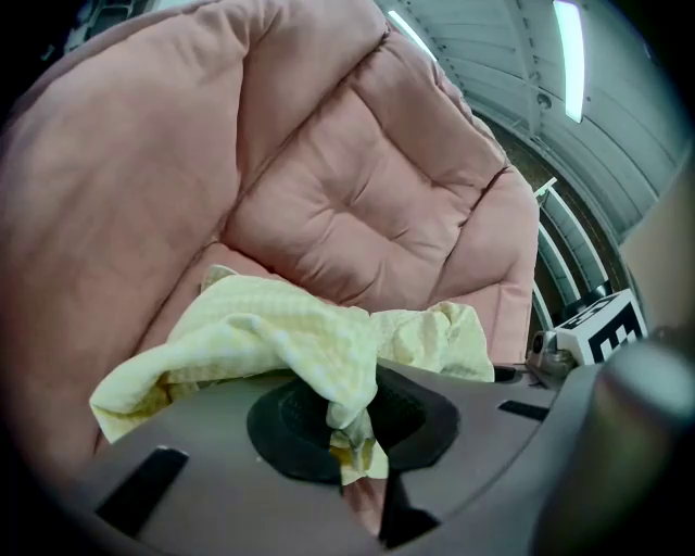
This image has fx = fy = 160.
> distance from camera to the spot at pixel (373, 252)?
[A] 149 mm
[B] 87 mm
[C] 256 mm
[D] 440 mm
[C]
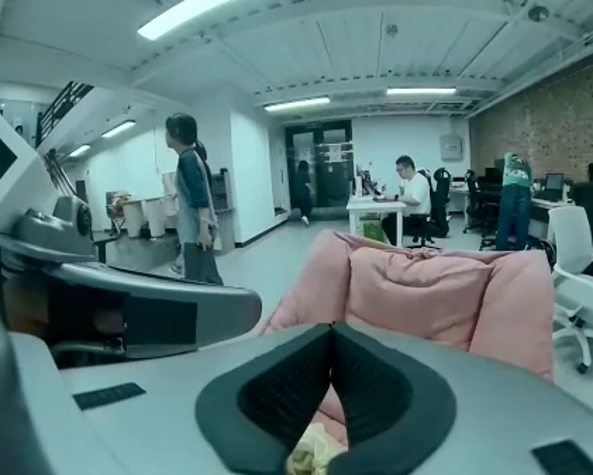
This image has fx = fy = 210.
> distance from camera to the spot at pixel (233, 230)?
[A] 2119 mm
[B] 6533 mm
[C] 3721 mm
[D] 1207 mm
[C]
